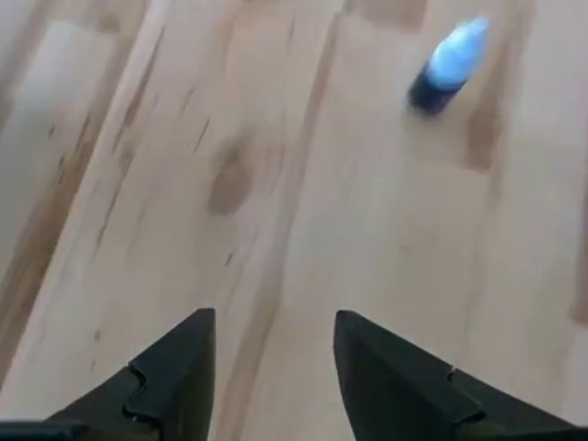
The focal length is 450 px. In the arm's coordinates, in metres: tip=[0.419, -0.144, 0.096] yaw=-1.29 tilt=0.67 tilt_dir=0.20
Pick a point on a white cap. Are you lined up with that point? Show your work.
White cap: pixel (459, 50)
Going straight down, the gripper lands at: (256, 363)
Offset right in the picture ≈ 0.076 m
Offset up in the picture ≈ 0.113 m
Picture right, in the arm's axes = (cos(yaw), sin(yaw)) = (cos(-1.29), sin(-1.29)) = (0.277, -0.961)
Picture up, in the arm's axes = (-sin(yaw), cos(yaw)) = (0.961, 0.277)
Move = offset right * picture right + offset up * picture up = 0.076 * (0.277, -0.961) + 0.113 * (0.961, 0.277) = (0.130, -0.042) m
Goal = tip + move = (0.419, -0.144) + (0.130, -0.042) = (0.549, -0.186) m
Distance to move = sqrt(0.130^2 + (-0.042)^2) = 0.137 m
Lined up (within 0.02 m)? 0.137 >= 0.02, so no
